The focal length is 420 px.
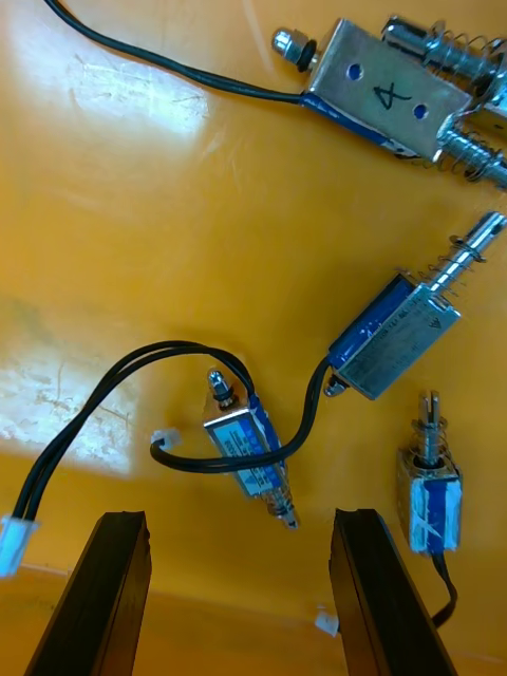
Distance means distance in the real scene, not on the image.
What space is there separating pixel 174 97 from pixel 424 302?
74 mm

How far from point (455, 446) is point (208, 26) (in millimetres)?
132

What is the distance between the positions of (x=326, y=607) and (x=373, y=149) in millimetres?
160

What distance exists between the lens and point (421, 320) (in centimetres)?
9.9

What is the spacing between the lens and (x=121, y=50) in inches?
3.46

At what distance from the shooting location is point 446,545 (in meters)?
0.126

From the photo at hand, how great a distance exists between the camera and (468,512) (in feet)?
0.455

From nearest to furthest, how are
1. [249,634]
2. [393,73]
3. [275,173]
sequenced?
[393,73], [275,173], [249,634]

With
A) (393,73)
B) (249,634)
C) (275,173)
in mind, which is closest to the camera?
(393,73)

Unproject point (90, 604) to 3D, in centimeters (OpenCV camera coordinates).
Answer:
(-2.9, 5.3, 7.8)

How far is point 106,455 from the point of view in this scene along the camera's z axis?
0.131 m

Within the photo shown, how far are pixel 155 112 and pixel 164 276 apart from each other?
38 mm

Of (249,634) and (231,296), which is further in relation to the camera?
(249,634)

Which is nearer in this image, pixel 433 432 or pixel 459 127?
pixel 459 127

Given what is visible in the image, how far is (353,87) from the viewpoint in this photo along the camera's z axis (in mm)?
79

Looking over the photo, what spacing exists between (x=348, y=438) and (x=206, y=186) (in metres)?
0.084

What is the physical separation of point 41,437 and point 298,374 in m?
0.082

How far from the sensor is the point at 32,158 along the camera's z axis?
0.098 meters

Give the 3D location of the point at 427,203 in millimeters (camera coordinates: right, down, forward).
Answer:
(45, -30, 101)

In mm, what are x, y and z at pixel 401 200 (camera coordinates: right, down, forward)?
(39, -31, 101)

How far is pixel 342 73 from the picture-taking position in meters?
0.078

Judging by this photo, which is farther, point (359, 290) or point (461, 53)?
point (359, 290)

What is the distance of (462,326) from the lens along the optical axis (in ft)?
0.371
